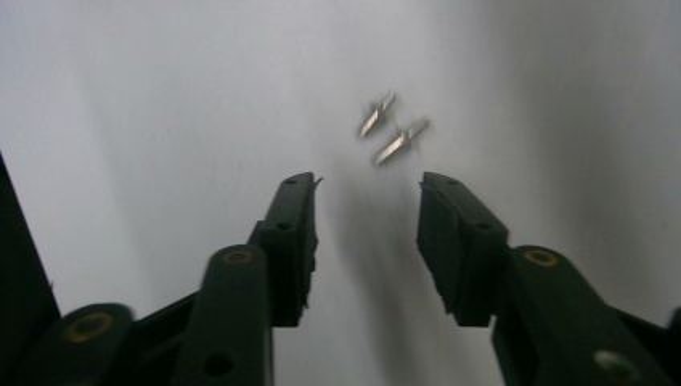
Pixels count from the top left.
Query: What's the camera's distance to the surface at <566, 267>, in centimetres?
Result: I'd say 6.6 centimetres.
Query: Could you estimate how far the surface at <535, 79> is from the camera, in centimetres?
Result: 11.3 centimetres from the camera.
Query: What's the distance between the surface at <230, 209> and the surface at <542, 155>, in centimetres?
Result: My estimate is 11.1 centimetres.
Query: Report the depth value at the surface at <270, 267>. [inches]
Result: Somewhere near 2.9 inches.
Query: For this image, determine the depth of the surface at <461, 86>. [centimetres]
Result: That's 11.7 centimetres.
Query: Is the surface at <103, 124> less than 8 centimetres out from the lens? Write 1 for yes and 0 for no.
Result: 0
